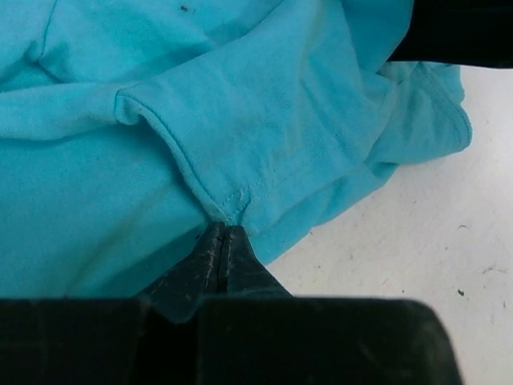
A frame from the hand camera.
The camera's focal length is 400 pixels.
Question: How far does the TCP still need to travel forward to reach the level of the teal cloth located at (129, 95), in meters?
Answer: 0.016

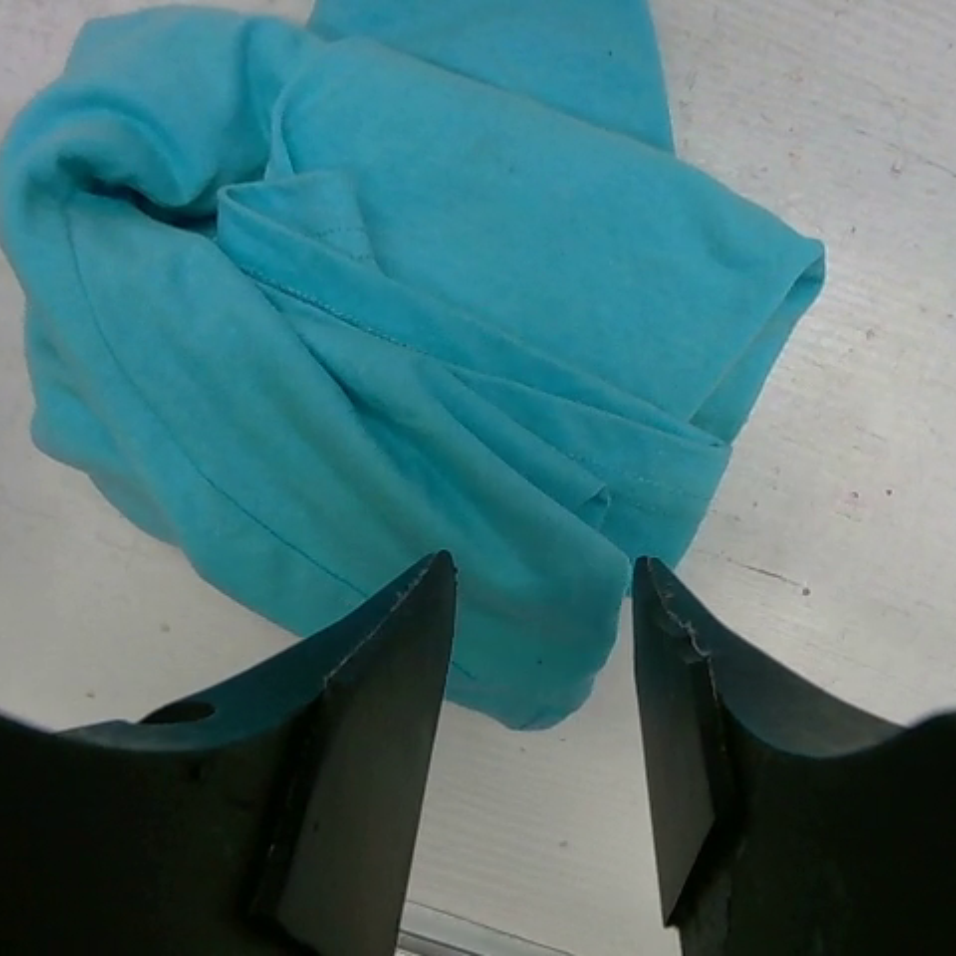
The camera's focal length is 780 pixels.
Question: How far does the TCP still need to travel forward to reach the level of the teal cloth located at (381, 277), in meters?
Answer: 0.063

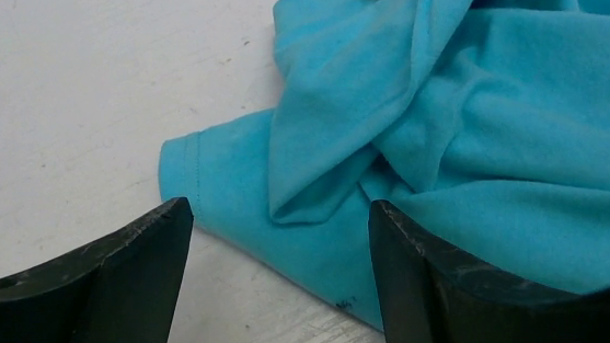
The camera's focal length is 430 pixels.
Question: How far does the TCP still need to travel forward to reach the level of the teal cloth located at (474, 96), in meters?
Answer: 0.019

